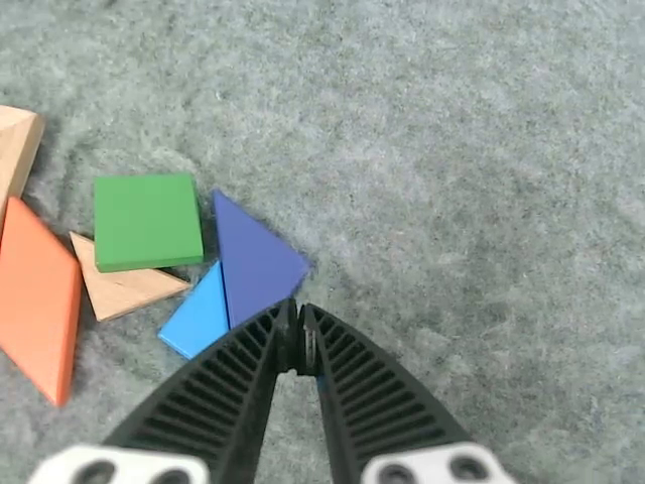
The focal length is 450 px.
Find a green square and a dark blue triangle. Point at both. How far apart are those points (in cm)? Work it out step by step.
Green square: pixel (146, 214), depth ≈ 16.4 cm
Dark blue triangle: pixel (263, 271), depth ≈ 17.1 cm
Offset across the image ≈ 4.6 cm
Depth offset = 17.1 - 16.4 = 0.7 cm
Distance = √(offset across the image² + depth offset²) = √(4.6² + 0.7²) = 4.7 cm
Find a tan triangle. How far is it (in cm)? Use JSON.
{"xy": [117, 292], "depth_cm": 16.1}
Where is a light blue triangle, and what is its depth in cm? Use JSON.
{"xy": [198, 323], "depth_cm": 16.2}
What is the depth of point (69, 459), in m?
0.071
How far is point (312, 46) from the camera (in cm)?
20.9
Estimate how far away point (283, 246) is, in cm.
17.5
